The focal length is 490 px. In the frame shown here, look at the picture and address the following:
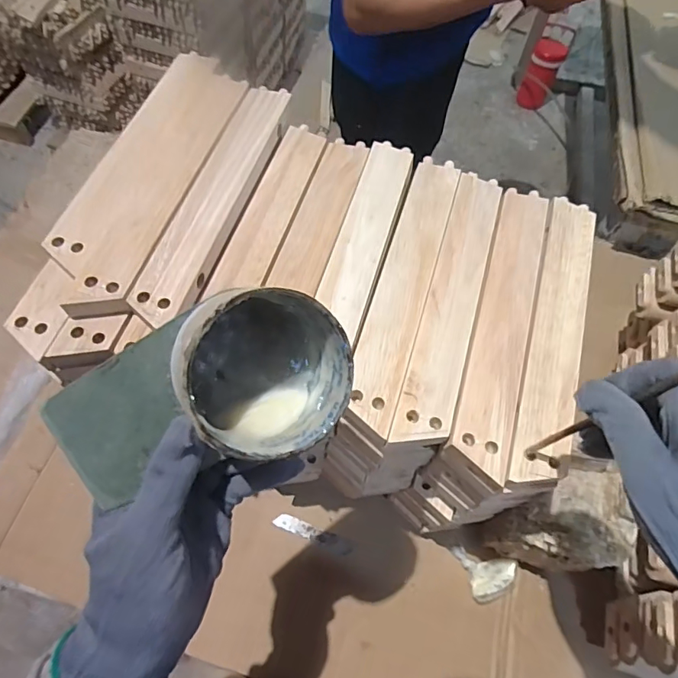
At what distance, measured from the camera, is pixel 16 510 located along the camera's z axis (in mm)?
584

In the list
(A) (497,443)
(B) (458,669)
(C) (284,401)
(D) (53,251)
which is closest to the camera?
(C) (284,401)

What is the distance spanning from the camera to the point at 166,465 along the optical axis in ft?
0.78

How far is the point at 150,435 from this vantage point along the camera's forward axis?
25.1 cm

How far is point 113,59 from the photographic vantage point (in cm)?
173.7

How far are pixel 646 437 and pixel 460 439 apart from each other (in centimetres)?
13.8

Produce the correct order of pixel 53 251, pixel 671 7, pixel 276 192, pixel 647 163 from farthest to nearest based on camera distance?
pixel 671 7
pixel 647 163
pixel 276 192
pixel 53 251

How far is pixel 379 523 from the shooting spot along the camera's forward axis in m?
0.60

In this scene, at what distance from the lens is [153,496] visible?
235 mm

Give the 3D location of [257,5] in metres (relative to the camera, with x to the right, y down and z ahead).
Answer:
(-0.273, -1.117, 1.634)

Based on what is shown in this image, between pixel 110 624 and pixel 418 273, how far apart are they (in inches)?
13.19

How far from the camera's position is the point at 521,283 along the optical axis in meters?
0.43

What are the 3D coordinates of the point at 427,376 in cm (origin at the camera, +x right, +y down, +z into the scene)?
(7.1, 3.0, 38.8)

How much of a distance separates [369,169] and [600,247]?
21.12 inches

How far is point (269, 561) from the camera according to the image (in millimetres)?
623

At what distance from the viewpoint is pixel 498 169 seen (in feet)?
6.89

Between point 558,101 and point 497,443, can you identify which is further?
point 558,101

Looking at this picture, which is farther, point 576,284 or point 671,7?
point 671,7

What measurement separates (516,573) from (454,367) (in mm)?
331

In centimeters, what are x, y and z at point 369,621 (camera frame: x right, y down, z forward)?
(3.4, 31.7, 54.7)

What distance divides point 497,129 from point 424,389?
7.020ft

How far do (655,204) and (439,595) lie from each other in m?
0.63

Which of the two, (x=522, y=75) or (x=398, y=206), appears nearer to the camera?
(x=398, y=206)
